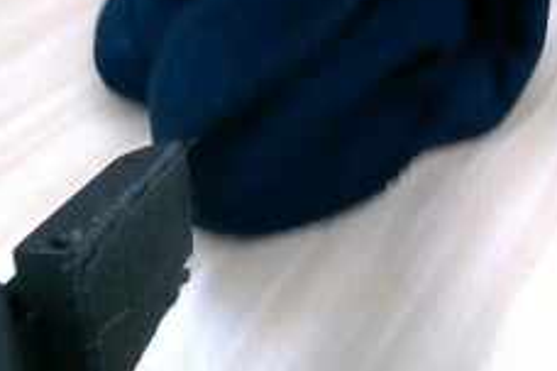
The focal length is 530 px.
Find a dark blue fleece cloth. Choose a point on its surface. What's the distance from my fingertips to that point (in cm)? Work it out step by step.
Where the fingertips would meet: pixel (394, 172), depth ≈ 11.4 cm
Dark blue fleece cloth: pixel (321, 25), depth ≈ 16.8 cm
Ahead = object depth - fingertip depth = 16.8 - 11.4 = 5.4 cm
Right of the fingertips ≈ -1.9 cm
Down from the fingertips ≈ -4.3 cm
Straight-line distance = √(ahead² + right² + down²) = √(5.4² + (-1.9)² + (-4.3)²) = 7.2 cm
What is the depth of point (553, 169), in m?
0.230
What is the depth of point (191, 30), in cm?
16.5
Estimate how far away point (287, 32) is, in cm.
16.5
